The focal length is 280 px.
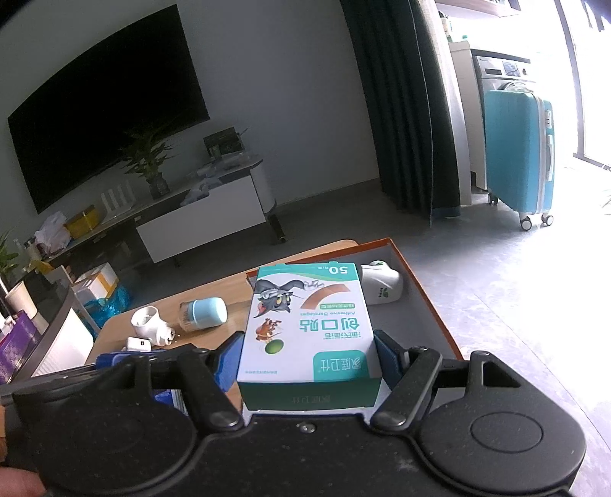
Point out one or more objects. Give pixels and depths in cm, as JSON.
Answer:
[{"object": "bandage box", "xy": [309, 325], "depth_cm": 13.1}]

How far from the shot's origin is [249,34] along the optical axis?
3.690 ft

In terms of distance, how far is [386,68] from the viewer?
1.005 meters

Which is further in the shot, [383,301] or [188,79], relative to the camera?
[188,79]

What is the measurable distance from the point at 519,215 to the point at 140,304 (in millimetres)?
1911

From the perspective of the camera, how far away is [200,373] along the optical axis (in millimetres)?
77

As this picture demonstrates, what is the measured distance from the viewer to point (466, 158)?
1.139 m

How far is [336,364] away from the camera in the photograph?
11.3 centimetres

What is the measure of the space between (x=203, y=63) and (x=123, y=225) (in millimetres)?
1054

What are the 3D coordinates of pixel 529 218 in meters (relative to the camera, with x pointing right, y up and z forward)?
(1.005, 0.227, 0.993)

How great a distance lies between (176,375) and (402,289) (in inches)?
12.09

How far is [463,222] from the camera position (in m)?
1.185

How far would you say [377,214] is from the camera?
4.762 feet

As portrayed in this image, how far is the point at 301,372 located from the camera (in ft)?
0.366

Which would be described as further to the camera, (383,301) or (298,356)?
(383,301)

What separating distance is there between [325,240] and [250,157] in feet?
1.865

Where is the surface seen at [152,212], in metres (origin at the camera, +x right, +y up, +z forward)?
(-0.757, 0.275, 1.221)

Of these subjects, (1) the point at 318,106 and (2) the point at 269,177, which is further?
(2) the point at 269,177
